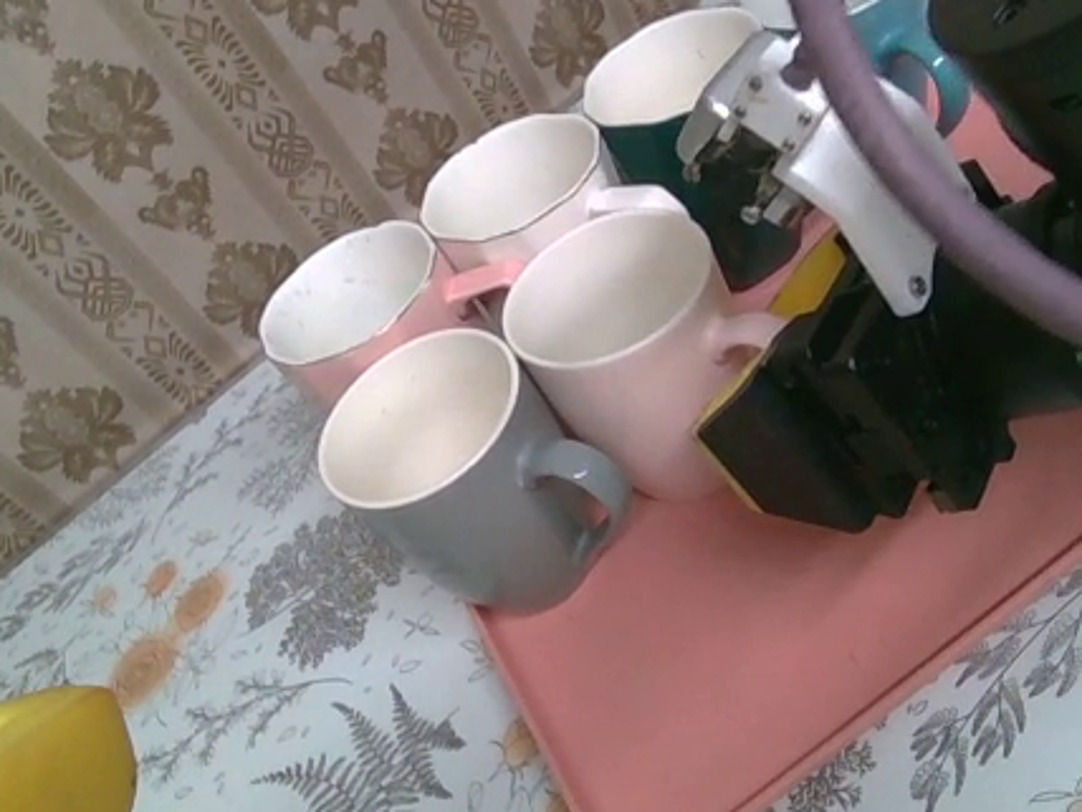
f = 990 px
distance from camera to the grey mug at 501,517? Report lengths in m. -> about 0.341 m
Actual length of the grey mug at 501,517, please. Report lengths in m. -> about 0.117 m
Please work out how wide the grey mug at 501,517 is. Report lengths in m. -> about 0.070 m
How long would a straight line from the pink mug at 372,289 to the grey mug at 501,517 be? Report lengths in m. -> about 0.140 m
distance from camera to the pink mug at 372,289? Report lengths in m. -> about 0.430 m
